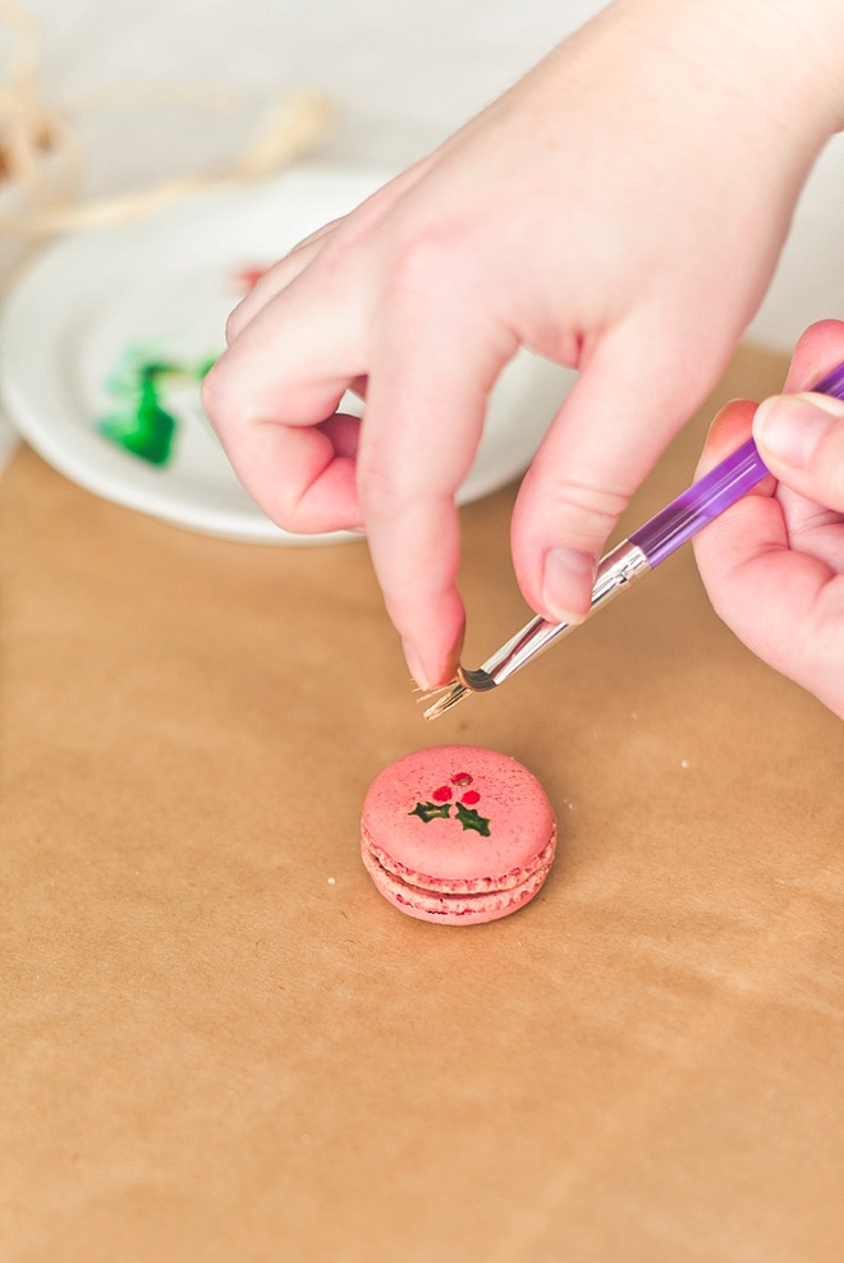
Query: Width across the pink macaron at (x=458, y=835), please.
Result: 1.7 inches.
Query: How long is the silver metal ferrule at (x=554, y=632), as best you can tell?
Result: 1.6 inches.
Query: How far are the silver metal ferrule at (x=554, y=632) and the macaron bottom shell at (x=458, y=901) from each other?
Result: 2.4 inches.
